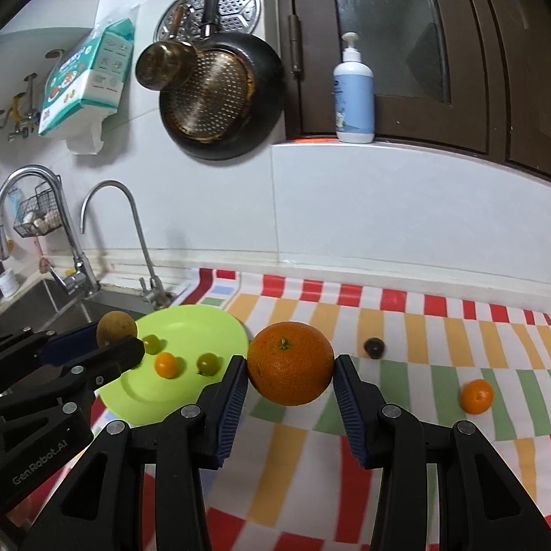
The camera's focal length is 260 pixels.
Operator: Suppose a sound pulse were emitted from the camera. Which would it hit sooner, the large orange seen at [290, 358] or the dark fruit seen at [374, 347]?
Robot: the large orange
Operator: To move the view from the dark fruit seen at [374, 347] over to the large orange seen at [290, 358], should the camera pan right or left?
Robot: left
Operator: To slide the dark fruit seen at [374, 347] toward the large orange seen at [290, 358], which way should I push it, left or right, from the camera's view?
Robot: left
